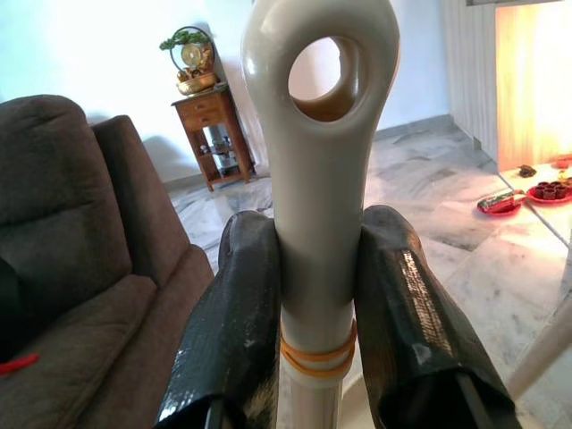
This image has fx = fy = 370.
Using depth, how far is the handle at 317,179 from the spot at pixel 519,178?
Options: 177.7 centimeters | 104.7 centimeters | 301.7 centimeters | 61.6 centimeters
177.7 centimeters

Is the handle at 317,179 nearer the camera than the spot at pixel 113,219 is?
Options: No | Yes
Yes

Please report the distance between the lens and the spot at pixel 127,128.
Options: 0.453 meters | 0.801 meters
0.801 meters

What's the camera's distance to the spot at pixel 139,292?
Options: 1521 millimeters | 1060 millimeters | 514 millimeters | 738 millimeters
738 millimeters

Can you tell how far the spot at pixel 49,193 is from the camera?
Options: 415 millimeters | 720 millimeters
720 millimeters

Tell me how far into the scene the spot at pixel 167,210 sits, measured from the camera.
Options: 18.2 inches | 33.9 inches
33.9 inches

